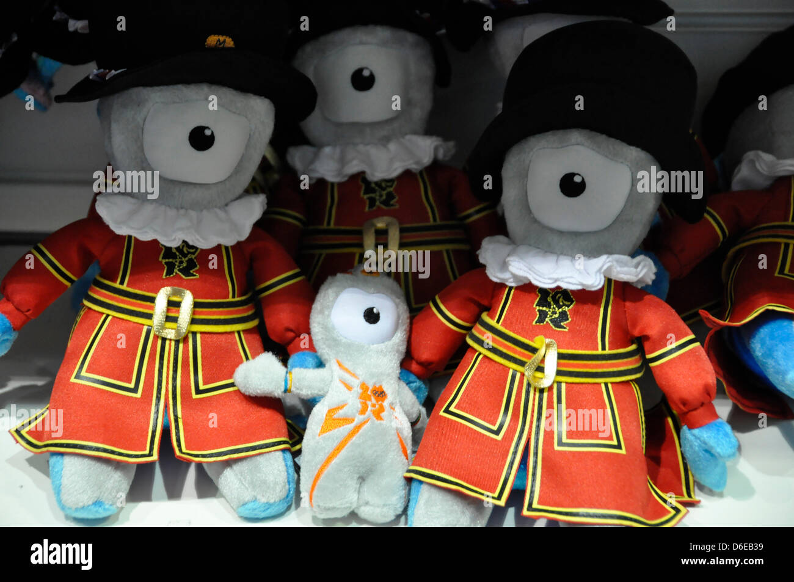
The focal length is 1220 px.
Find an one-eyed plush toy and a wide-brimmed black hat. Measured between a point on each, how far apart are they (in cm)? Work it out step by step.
One-eyed plush toy: pixel (568, 298), depth ~ 70.3 cm
Wide-brimmed black hat: pixel (610, 92), depth ~ 67.0 cm
Gap across the image ~ 11.5 cm
Depth gap = 70.3 - 67.0 = 3.3 cm
Total distance = sqrt(gap across the image**2 + depth gap**2) = sqrt(11.5**2 + 3.3**2) = 12.0 cm
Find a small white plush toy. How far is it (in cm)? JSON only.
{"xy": [351, 398], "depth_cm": 68.9}
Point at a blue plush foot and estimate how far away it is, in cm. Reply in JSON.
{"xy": [256, 483], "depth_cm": 69.1}
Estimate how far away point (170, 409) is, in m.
0.706
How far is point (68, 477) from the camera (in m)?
0.676
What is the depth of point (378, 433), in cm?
68.4
